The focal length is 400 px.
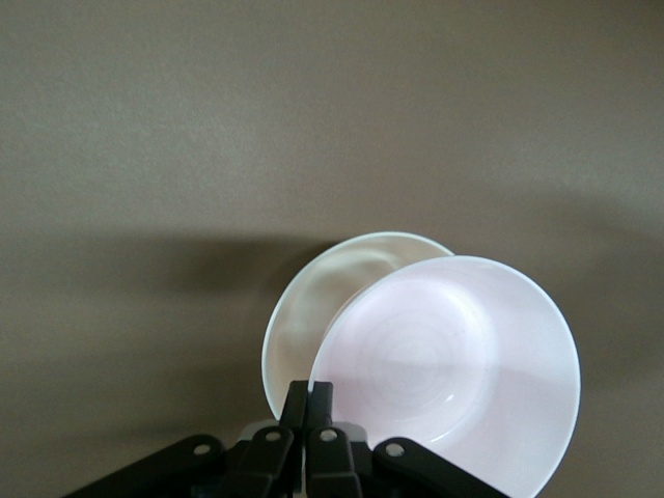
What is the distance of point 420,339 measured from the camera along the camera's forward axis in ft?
0.640

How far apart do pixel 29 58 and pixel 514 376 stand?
26.2 cm

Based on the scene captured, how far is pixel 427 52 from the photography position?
0.229 m

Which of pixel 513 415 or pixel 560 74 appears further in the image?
pixel 560 74

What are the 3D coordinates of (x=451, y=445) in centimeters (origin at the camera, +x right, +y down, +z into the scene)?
(5.6, 9.2, 19.1)

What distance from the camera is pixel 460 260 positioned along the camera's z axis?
15.6 cm

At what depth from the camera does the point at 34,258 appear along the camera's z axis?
190mm

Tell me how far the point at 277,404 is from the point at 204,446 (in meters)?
0.109

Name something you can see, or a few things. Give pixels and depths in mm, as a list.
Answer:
- white bowl (311, 307): 226 mm
- pink bowl (451, 362): 197 mm

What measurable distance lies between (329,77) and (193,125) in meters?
0.076

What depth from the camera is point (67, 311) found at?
0.197 meters

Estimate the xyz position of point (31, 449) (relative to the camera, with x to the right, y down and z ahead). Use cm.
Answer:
(-15.3, 9.9, 20.2)

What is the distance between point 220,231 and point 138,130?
0.205 feet

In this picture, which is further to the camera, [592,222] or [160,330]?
[592,222]

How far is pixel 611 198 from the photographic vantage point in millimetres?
282

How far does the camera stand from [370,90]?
0.223m

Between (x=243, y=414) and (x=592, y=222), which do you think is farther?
(x=592, y=222)

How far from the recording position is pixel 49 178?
7.37 inches
